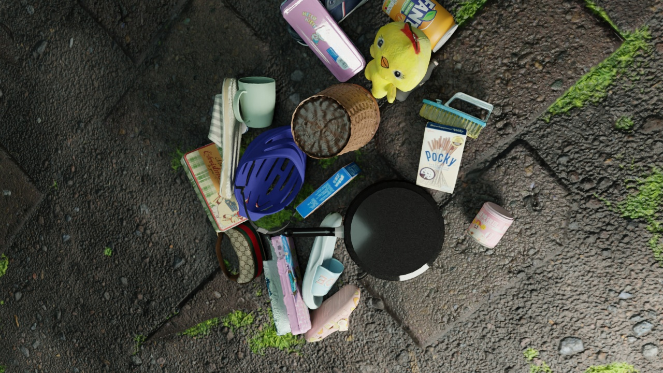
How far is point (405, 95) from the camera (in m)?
0.974
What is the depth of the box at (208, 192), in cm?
114.3
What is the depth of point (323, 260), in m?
1.076
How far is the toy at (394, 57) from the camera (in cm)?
94.0
